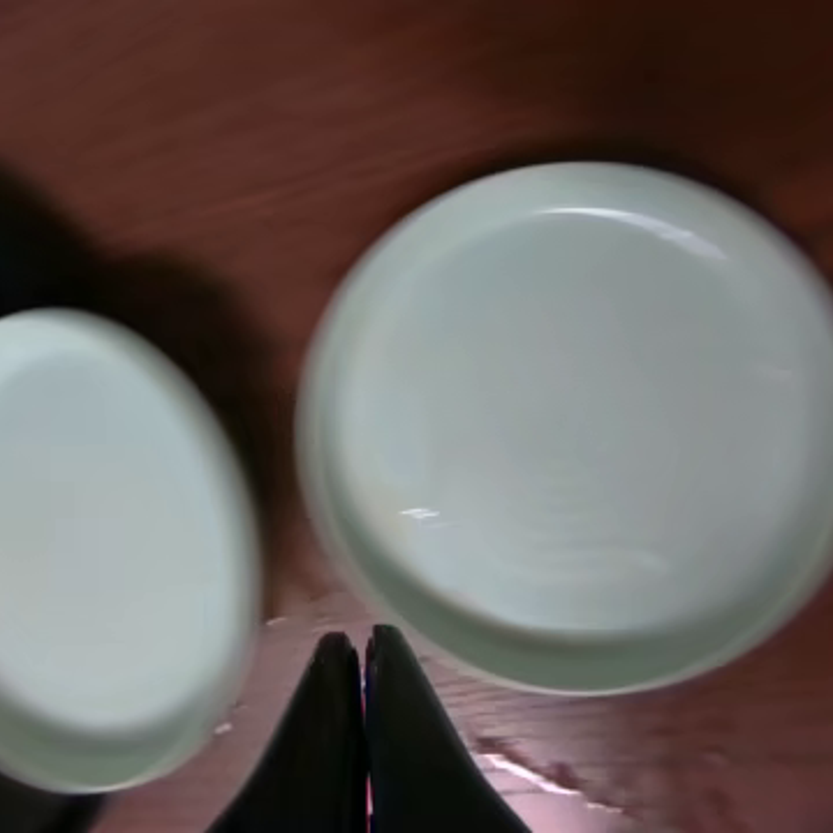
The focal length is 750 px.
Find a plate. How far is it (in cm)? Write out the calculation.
Pixel: (586, 413)
Opposite edges: (584, 165), (584, 693)
Span in pixels = 693 − 165 = 528 px
True span ≈ 18.6 cm
Distance = focal length × true span ÷ span in pixels = 750 × 18.6 ÷ 528 = 26.4 cm
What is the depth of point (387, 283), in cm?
28.4
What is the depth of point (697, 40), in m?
0.259
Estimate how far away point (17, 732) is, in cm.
32.5
